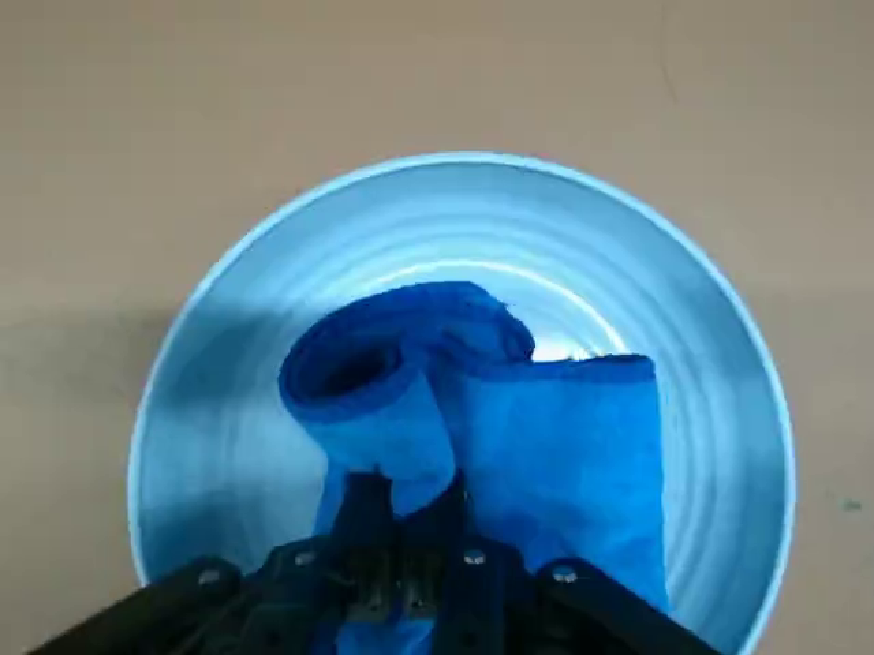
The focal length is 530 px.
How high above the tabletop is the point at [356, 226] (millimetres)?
~17 mm
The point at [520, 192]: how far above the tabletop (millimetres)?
~20 mm
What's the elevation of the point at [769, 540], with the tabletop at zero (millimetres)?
~25 mm
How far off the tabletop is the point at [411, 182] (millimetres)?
~23 mm
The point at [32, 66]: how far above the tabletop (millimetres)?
~0 mm
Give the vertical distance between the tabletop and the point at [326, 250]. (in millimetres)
~15 mm
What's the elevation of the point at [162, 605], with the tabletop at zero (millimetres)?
~96 mm
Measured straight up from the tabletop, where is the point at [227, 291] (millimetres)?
~25 mm
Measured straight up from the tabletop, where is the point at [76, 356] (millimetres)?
~0 mm
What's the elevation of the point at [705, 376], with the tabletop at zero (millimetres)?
~15 mm
